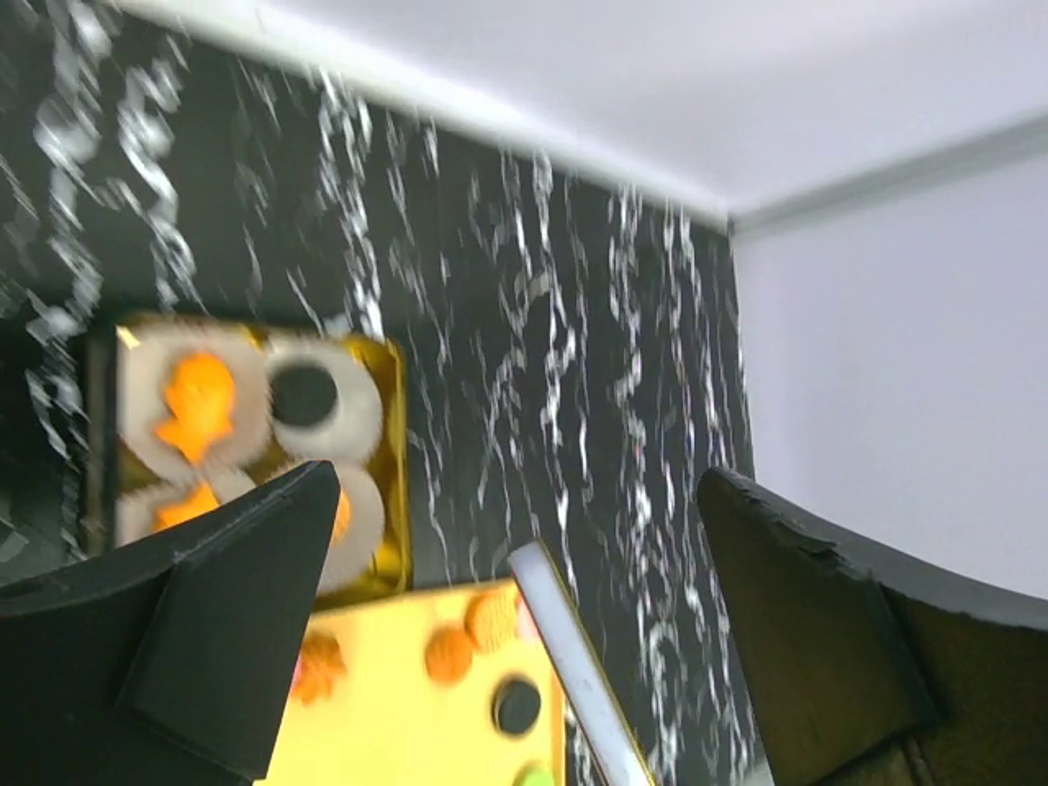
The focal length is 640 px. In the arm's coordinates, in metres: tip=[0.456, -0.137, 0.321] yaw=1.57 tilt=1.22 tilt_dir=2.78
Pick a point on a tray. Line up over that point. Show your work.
Tray: pixel (390, 727)
Going straight down, the gripper lands at: (165, 506)
Error right in the image ≈ 0.168 m
Error up in the image ≈ -0.149 m
Image right, in the arm's axes = (cos(yaw), sin(yaw)) = (cos(1.57), sin(1.57)) = (0.001, 1.000)
Image up, in the arm's axes = (-sin(yaw), cos(yaw)) = (-1.000, 0.001)
Move = error right · image right + error up · image up = 0.168 · (0.001, 1.000) + (-0.149) · (-1.000, 0.001) = (0.149, 0.168) m
Goal = tip + move = (0.456, -0.137) + (0.149, 0.168) = (0.605, 0.031) m
Distance to move = √(0.149² + 0.168²) = 0.225 m
Lined up to begin with (within 0.02 m)? 0.225 ≥ 0.02, so no
